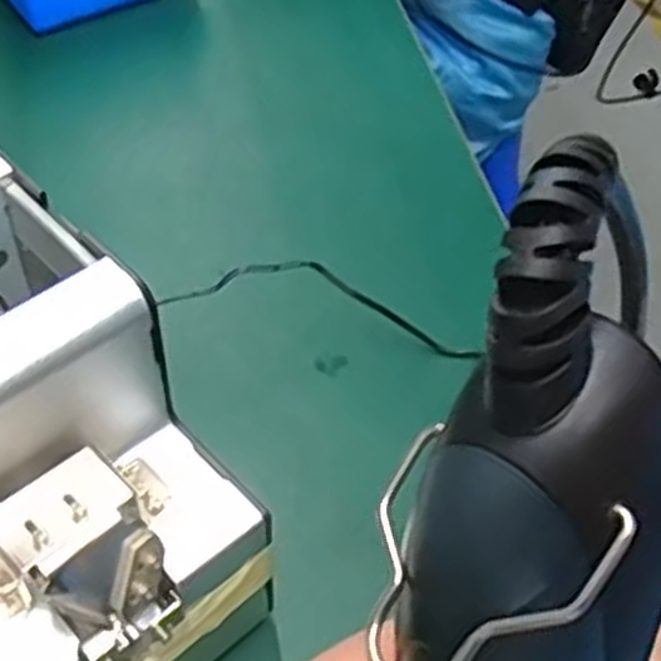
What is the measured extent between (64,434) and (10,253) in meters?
0.082

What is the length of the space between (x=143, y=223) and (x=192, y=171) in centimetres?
6.3

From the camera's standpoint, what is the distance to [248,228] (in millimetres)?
535

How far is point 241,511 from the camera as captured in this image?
318 mm

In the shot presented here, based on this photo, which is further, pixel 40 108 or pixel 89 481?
pixel 40 108

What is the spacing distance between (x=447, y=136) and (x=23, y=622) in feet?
1.330

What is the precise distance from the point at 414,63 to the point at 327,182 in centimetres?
12.5

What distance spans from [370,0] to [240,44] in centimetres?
10.3

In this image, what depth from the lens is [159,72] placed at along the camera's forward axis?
639mm

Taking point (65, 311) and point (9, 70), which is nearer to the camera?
point (65, 311)

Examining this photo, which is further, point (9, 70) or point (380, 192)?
point (9, 70)

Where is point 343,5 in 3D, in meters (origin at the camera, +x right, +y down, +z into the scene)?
(0.008, -0.234, 0.694)

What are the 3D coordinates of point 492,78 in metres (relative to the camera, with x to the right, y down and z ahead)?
(0.161, -0.253, 0.977)

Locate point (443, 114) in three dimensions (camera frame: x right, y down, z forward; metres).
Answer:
(0.069, -0.134, 0.601)

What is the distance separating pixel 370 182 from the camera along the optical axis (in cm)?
56.7

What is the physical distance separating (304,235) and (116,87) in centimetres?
18.6

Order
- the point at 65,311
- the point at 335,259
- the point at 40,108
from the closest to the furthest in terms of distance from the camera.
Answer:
the point at 65,311
the point at 335,259
the point at 40,108

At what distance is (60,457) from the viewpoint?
12.41 inches

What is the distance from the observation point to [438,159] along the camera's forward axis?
0.577 meters

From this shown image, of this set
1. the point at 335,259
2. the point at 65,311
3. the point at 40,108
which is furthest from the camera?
the point at 40,108

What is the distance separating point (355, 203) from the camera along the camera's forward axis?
0.556 m

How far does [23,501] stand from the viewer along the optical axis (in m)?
0.289

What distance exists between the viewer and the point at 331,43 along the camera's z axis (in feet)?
2.174
